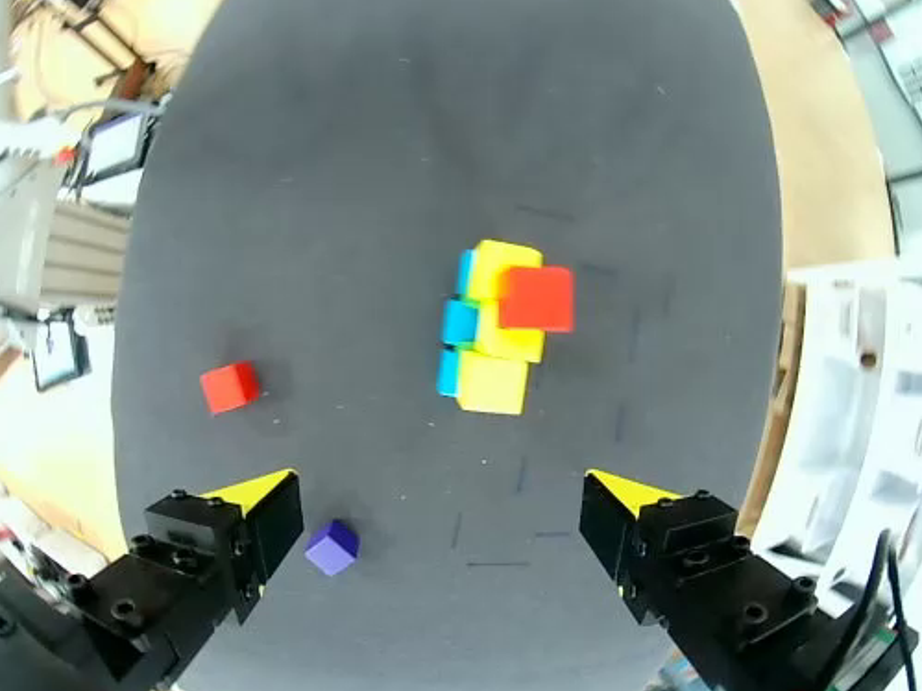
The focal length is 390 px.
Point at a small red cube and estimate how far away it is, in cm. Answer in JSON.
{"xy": [536, 292], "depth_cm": 17.8}
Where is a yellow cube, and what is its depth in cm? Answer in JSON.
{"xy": [490, 381], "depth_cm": 20.7}
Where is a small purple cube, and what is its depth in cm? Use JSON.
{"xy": [335, 545], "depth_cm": 25.9}
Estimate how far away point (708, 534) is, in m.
0.064
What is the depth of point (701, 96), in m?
0.310
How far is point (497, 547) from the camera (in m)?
0.306
